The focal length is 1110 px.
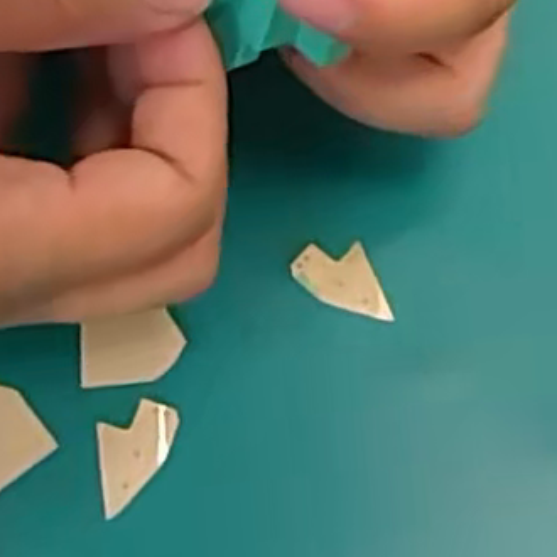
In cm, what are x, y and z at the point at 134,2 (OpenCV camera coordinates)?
(-2.4, -4.6, 19.1)

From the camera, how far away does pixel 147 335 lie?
271 mm

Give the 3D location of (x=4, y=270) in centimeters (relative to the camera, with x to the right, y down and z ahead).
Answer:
(-4.3, -0.1, 18.3)

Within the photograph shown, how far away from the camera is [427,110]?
0.244 meters

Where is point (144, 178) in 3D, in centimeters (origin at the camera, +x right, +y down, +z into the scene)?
(-2.3, -1.7, 19.7)

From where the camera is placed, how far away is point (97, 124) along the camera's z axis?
23.9 cm

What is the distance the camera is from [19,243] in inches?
7.21

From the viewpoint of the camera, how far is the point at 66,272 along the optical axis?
0.187 meters

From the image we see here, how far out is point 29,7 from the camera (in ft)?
0.596

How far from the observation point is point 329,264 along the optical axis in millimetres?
276

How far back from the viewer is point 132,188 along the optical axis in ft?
0.642

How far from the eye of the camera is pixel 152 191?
0.197 metres
